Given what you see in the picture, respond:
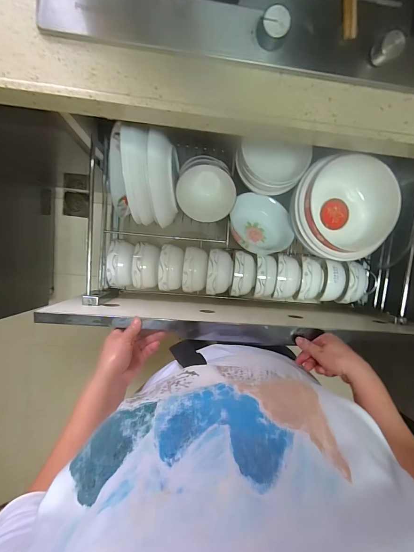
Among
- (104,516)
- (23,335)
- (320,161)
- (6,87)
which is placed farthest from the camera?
(23,335)

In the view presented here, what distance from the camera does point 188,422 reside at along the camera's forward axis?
0.750 ft

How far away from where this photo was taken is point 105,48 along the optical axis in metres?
0.422

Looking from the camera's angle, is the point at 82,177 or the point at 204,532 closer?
the point at 204,532

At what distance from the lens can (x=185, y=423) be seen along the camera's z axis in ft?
0.746

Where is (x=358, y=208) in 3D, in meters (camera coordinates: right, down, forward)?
(0.347, -0.152, 0.653)

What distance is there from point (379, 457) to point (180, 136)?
64.8cm

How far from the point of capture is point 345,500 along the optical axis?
0.167 m

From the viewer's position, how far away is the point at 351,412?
235 millimetres

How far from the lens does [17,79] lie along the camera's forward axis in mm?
410

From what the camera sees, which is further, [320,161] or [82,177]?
[82,177]

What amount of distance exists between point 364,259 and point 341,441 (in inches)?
25.80

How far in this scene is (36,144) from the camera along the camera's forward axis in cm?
104.0

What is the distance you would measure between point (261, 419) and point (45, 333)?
1.205 m

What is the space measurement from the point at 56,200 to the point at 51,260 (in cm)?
24.0

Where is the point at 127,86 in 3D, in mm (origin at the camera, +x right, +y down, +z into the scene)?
(-110, -263, 420)

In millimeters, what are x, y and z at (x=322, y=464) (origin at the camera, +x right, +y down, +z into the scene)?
(79, 130, 188)

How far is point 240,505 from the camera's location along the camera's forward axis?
169 mm

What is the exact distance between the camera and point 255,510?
164 mm

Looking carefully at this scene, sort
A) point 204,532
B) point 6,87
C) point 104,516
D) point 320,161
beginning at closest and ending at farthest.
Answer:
point 204,532 → point 104,516 → point 6,87 → point 320,161

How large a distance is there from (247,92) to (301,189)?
25.2 centimetres

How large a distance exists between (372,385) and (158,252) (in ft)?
1.556

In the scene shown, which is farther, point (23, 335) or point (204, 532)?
point (23, 335)
